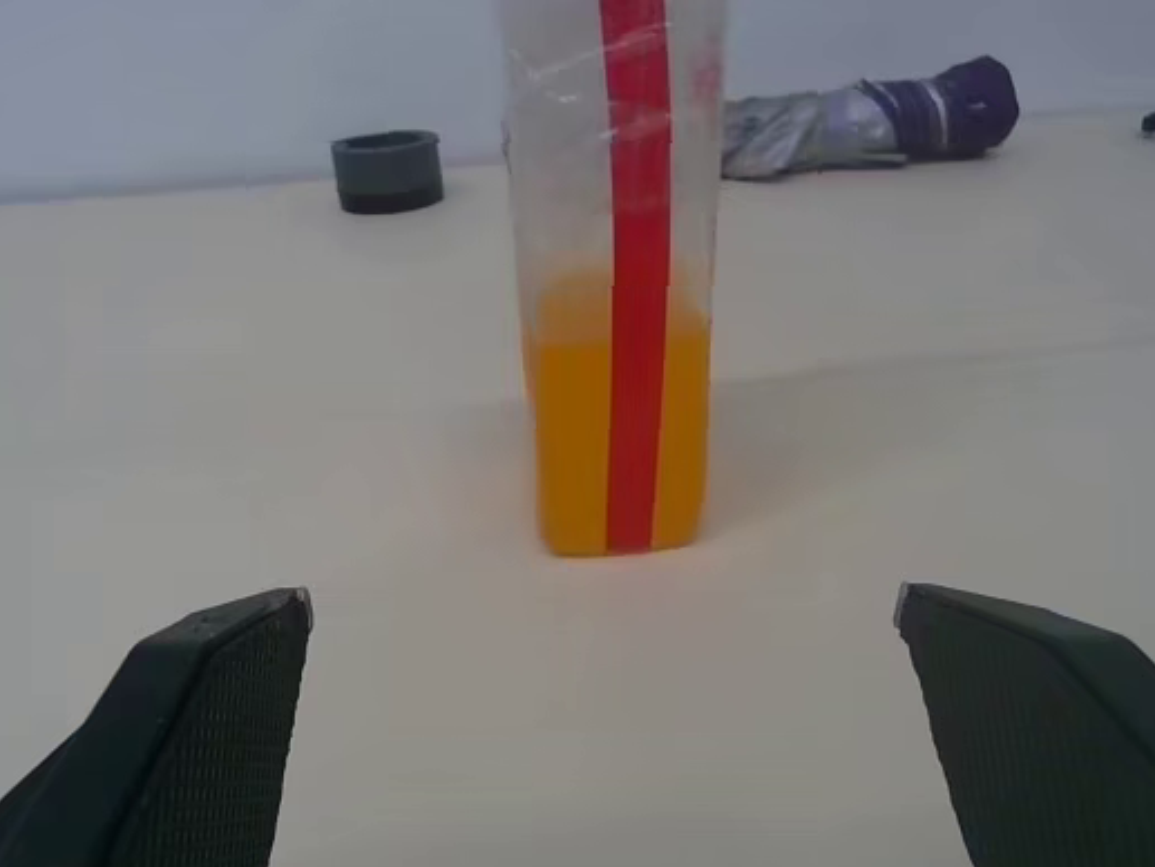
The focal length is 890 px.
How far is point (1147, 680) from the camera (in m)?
0.07
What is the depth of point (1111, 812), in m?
0.07
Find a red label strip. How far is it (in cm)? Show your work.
Position in the image: (637, 195)
Endpoints: (613, 276), (669, 275)
Apparent span = √((669 - 613)² + (276 - 275)²) = 56 px
True span ≈ 1.2 cm
Distance from the camera = focal length × true span / apparent span = 890 × 1.2 / 56 = 19.1 cm
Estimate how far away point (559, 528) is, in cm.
22.2
